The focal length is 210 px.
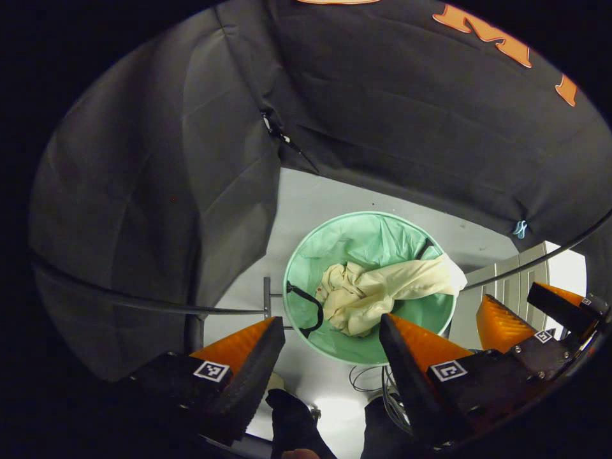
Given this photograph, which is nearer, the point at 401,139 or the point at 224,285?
the point at 401,139

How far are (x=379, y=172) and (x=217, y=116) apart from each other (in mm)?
746

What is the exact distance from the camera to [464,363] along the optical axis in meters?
0.05

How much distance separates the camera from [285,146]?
87.9 centimetres

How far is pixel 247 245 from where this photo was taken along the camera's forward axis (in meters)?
0.85

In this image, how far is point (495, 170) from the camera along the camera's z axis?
55.9 cm

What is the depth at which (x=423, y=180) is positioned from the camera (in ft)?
2.67

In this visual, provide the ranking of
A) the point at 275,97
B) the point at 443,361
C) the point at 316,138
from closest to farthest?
the point at 443,361, the point at 275,97, the point at 316,138

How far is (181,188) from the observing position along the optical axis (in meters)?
0.58

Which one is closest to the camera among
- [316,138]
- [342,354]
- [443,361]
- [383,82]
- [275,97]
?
[443,361]

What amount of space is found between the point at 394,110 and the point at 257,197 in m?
0.68

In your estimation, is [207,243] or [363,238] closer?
[363,238]

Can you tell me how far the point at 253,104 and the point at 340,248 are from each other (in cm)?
70.5

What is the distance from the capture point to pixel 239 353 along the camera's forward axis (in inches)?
3.77

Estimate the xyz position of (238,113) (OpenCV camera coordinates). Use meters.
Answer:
(-0.269, -0.491, 0.620)

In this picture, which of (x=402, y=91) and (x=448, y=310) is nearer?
(x=448, y=310)

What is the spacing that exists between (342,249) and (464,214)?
2.849 feet

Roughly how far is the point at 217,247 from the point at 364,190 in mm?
757

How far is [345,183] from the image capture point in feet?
3.31

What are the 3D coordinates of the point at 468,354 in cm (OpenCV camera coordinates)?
(8.7, 8.0, 6.4)

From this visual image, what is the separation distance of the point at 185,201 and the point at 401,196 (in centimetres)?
96.8

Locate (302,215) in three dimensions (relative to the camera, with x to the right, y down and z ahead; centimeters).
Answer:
(-1.7, -7.2, 94.3)

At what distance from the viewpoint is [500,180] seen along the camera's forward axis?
582 mm
